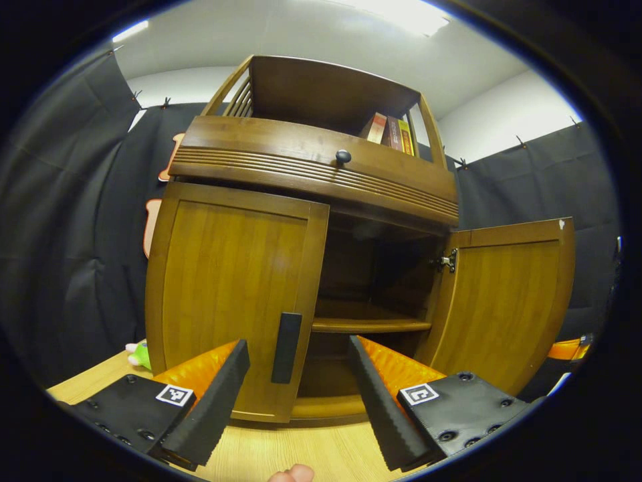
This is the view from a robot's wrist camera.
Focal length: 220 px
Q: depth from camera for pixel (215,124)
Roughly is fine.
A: 30 cm
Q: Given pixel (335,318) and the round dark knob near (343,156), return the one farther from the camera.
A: pixel (335,318)
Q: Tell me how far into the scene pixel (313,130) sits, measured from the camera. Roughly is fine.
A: 34 cm
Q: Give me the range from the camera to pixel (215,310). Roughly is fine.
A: 28 cm
